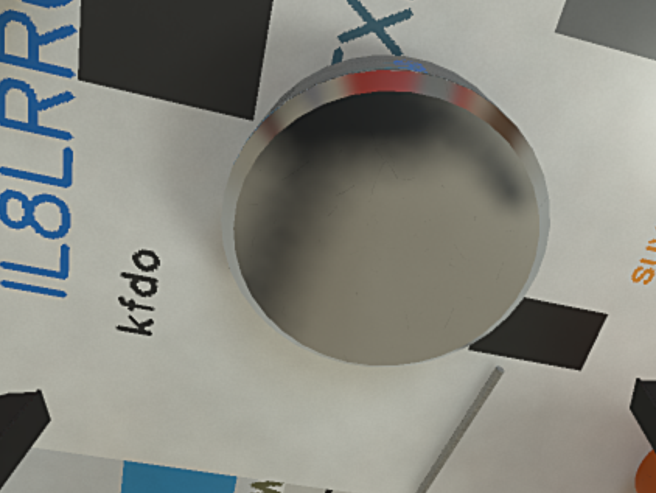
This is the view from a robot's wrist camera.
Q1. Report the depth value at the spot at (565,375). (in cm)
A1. It's 19.2 centimetres away.

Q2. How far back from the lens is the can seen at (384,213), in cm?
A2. Depth: 12.8 centimetres.

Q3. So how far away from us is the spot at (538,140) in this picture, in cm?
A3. It's 15.1 centimetres away.

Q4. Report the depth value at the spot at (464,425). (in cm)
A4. It's 20.1 centimetres away.

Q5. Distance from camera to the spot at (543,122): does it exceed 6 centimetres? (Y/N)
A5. Y.

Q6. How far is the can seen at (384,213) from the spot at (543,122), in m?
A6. Straight line: 0.062 metres.

